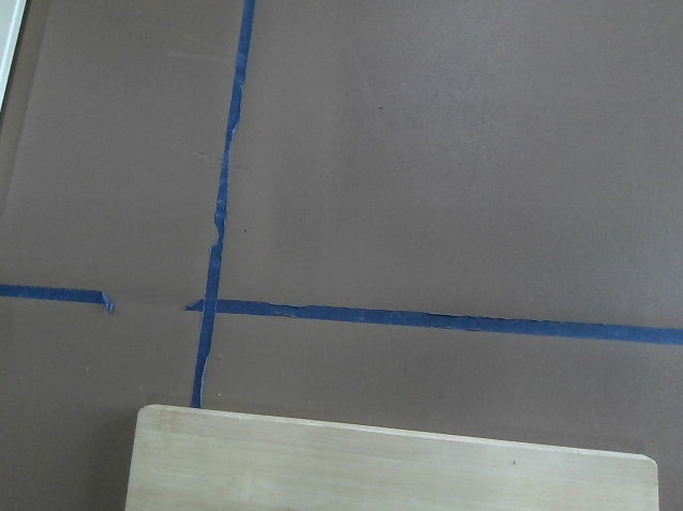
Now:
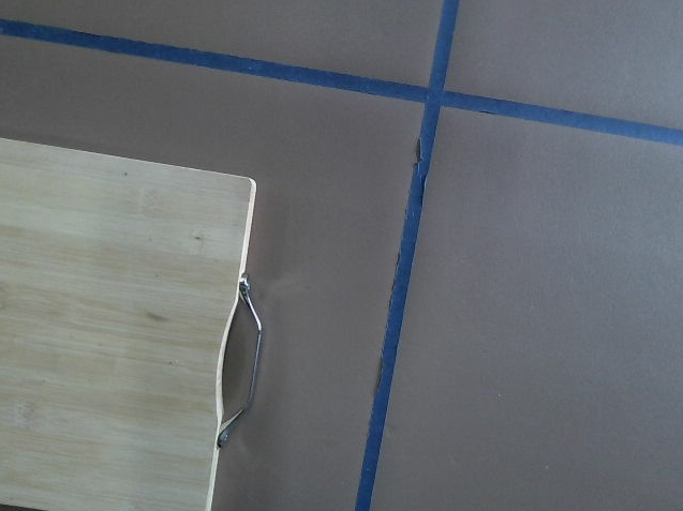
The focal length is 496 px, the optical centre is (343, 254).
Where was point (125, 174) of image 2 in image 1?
[514, 462]
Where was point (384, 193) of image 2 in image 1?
out of view
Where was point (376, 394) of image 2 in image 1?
out of view
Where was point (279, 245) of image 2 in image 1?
out of view
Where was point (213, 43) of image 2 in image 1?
[574, 312]
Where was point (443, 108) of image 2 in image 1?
out of view
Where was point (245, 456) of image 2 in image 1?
out of view
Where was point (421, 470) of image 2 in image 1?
out of view
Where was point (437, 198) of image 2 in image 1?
out of view
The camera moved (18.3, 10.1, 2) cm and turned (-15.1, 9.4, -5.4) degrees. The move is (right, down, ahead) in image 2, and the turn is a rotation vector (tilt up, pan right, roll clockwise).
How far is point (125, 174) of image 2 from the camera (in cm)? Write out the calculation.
Match in image 1: (514, 462)
Lens distortion: small
Corrected for the turn = (514, 462) rotated by (15.1, -9.4, 5.4) degrees = (406, 325)
Shift in x = 406 - 125 = 281 px
Pixels from centre = 406 - 343 = 63 px
Depth = (focal length × move right - pixels from centre × move ahead) / shift = (496 × 18.3 - 63 × 2) / 281 = (9076.8 - 126) / 281 = 8950.8 / 281 = 31.9 cm
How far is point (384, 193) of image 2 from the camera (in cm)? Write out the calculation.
Match in image 1: out of view, so can't triangulate
Depth ≈ 33.6 cm
